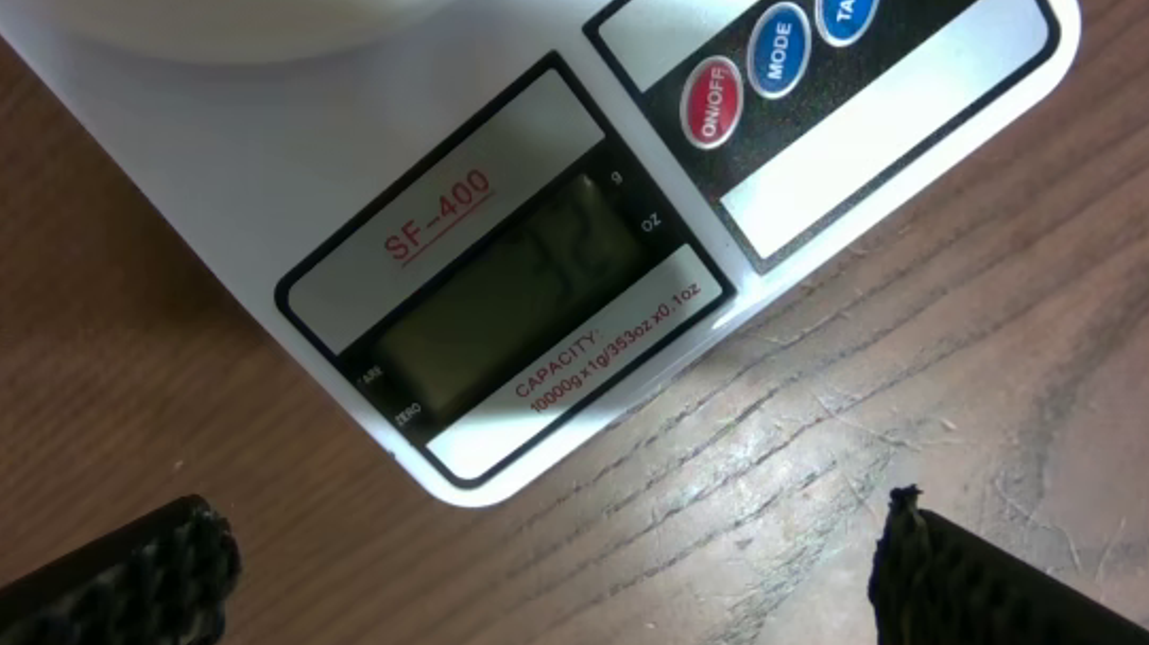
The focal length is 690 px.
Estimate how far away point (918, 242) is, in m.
0.146
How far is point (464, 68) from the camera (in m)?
0.118
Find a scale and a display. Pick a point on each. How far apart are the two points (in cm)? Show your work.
Scale: pixel (498, 200), depth ≈ 12.4 cm
Display: pixel (568, 257), depth ≈ 12.8 cm
Offset across the image ≈ 1.6 cm
Depth offset = 12.8 - 12.4 = 0.4 cm
Distance = √(offset across the image² + depth offset²) = √(1.6² + 0.4²) = 1.6 cm
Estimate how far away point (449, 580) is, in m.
0.162
